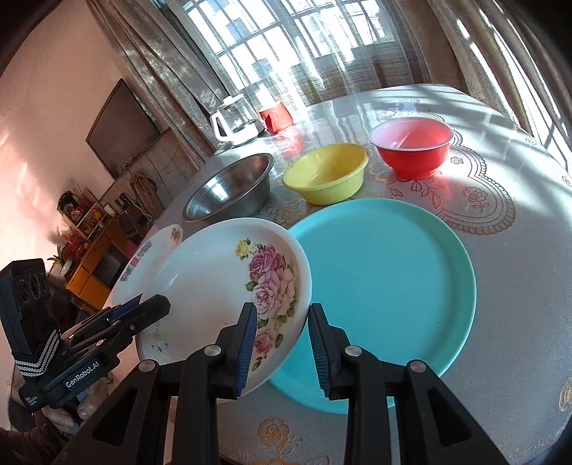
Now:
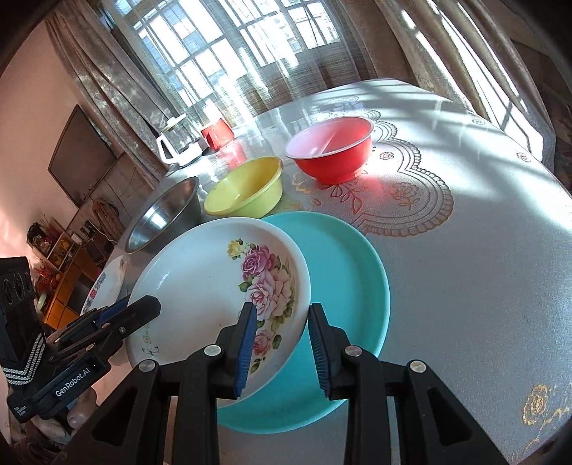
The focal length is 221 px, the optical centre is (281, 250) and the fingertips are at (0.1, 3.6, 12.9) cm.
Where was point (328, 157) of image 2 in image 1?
[412, 153]
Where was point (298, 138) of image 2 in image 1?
[380, 130]
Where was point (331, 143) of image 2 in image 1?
[407, 141]
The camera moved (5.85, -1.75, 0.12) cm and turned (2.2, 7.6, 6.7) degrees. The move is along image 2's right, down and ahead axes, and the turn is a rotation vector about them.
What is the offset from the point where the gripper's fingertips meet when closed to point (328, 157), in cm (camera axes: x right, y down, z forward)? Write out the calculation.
In image 1: (412, 153)
Lens distortion: too large to triangulate
Depth by eye: about 20.3 cm
Right of the camera: about 4.8 cm
Down from the camera: about -9.3 cm
Offset = (right, down, depth) - fingertips = (4.8, -9.3, 20.3) - (0.1, 3.6, 12.9) = (4.7, -12.9, 7.4) cm
If I closed now, would that point be between the fingertips? no
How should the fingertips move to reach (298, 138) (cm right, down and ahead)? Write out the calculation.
In image 1: (380, 130)
Lens distortion: too large to triangulate
Depth by eye: about 26.7 cm
Right of the camera: about 2.3 cm
Down from the camera: about -14.9 cm
Offset = (right, down, depth) - fingertips = (2.3, -14.9, 26.7) - (0.1, 3.6, 12.9) = (2.2, -18.5, 13.8) cm
If I closed now, would that point be between the fingertips? no
